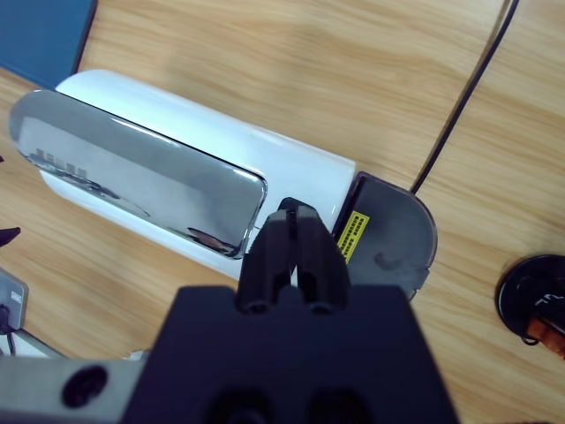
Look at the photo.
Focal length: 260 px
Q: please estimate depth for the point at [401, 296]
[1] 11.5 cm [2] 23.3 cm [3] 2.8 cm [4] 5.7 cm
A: 4
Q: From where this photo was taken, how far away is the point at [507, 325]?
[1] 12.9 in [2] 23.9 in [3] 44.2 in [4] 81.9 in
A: 1
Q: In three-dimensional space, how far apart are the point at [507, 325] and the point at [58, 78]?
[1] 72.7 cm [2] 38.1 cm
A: 1
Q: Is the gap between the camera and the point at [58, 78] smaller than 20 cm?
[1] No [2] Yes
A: 1
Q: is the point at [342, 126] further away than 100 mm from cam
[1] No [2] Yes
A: 2
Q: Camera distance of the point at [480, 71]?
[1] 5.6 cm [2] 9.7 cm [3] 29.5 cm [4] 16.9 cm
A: 3
